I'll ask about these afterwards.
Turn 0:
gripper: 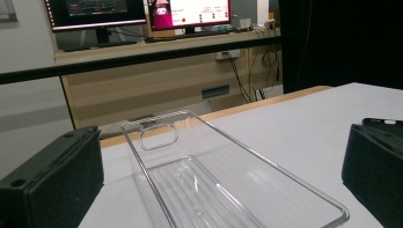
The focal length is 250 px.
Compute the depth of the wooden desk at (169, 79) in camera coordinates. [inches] 60.9 in.
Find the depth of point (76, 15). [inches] 62.0 in.
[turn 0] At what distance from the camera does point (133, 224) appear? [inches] 10.1 in.
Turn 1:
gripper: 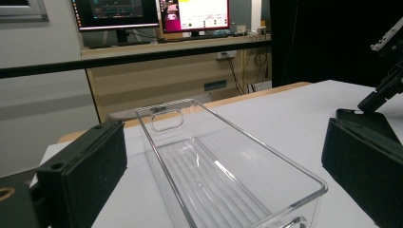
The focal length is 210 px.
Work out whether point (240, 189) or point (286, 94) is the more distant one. Point (286, 94).
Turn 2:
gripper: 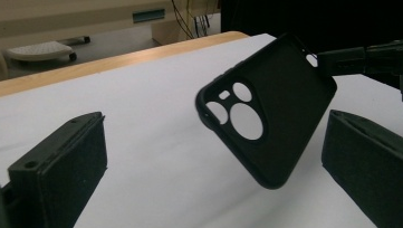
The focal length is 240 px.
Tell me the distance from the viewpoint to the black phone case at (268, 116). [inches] 7.3 in.
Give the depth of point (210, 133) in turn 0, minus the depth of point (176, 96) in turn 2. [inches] -2.3 in.
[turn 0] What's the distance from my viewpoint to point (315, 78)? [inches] 60.5 in.
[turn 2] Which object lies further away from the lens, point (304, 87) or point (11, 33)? Point (11, 33).
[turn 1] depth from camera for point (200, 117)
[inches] 12.9 in.
